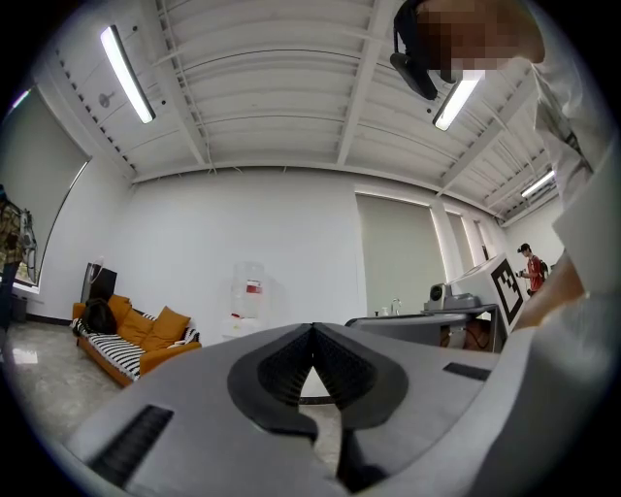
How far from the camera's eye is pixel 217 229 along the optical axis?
161.0cm

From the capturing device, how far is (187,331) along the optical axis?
111.7 centimetres

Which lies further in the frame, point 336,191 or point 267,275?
point 336,191

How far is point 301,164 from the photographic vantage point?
189.6 centimetres

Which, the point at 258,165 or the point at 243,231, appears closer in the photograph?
the point at 243,231

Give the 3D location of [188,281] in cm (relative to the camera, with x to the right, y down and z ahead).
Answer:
(-139.4, 39.5, 135.6)

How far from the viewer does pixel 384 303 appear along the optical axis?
1.53 m

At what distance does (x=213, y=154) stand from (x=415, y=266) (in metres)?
3.42

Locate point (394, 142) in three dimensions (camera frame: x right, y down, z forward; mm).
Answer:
(1161, -1475, 1631)

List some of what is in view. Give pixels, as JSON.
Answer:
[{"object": "orange sofa", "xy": [136, 346]}]

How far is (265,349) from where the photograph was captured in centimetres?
6.5

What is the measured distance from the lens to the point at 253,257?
1519 millimetres

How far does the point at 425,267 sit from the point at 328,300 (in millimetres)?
1496

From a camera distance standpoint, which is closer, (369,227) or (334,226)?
(334,226)

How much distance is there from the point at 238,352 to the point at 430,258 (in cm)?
251.5

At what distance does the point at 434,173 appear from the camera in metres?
1.96

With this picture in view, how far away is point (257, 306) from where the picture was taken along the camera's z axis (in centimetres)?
117.3

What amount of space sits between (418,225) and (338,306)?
71.77 inches
